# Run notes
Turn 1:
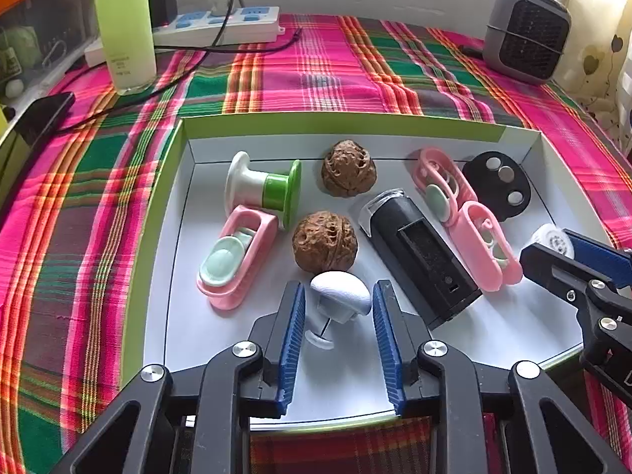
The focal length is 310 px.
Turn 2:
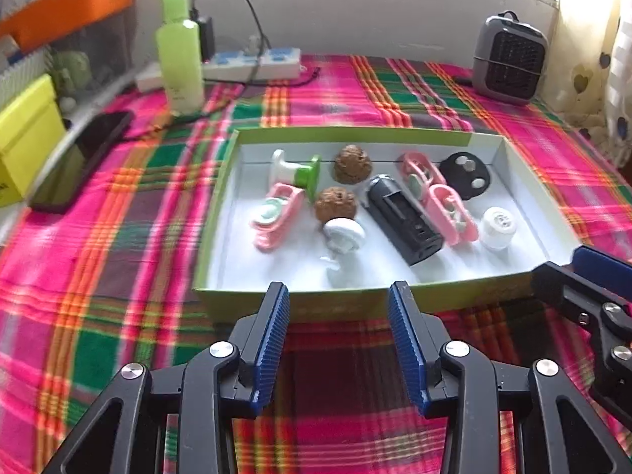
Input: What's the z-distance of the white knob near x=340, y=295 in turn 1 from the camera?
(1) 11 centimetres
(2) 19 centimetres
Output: 1
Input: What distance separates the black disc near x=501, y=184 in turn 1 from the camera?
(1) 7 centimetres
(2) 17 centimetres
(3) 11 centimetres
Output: 2
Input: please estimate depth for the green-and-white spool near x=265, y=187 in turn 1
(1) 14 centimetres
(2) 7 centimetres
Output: 1
